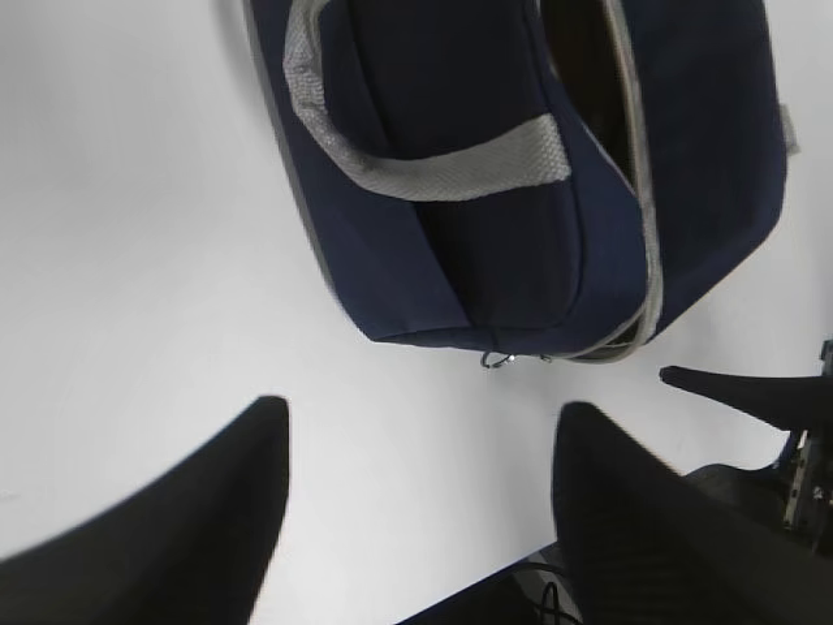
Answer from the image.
Counting only the direction the gripper points, the bag seen at (456, 222) is ahead of the jaw tips by 0.116m.
Lining up the fingers on the bag seen at (456, 222) means moving them 0.011m to the right and 0.015m up.
